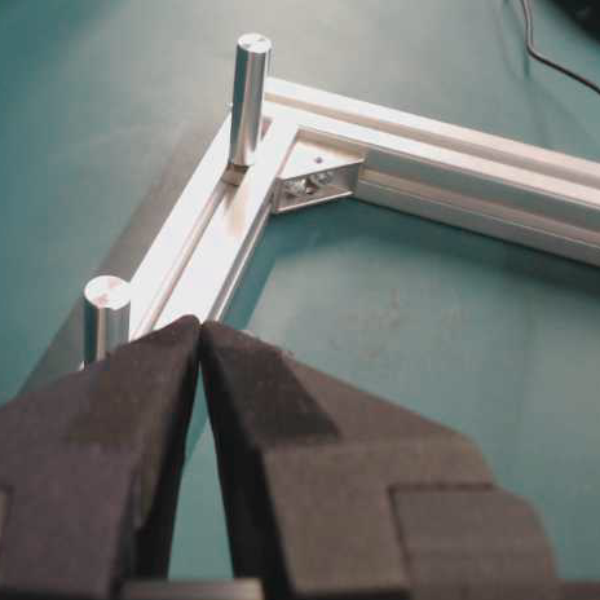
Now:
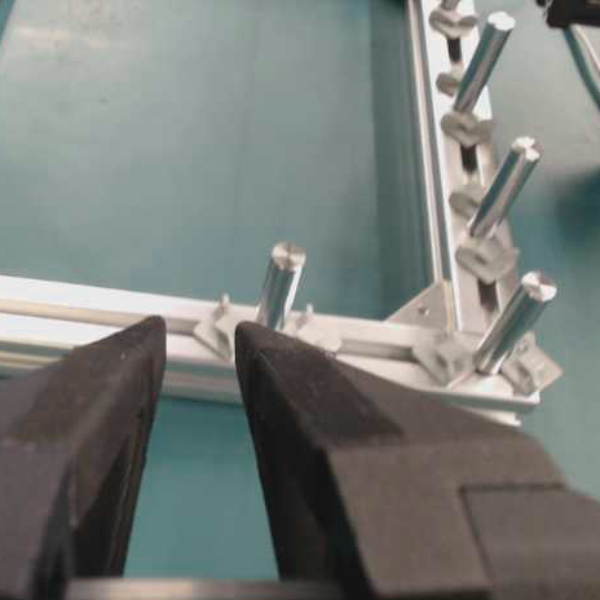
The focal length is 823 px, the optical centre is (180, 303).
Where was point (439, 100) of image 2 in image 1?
out of view
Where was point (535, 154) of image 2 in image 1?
out of view
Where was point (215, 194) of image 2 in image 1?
out of view
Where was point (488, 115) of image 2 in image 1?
out of view
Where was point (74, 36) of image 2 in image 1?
hidden
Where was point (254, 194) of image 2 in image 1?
out of view
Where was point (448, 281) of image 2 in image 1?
out of view
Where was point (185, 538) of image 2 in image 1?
out of view
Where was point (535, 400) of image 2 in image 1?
out of view
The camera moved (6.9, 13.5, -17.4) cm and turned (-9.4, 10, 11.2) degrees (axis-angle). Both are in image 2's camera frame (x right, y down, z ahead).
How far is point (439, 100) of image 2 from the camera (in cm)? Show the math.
Same point in image 1: out of view, so can't triangulate
Depth by eye ~ 42.1 cm
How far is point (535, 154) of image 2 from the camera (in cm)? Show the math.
Same point in image 1: out of view, so can't triangulate
Depth by eye ~ 32.4 cm
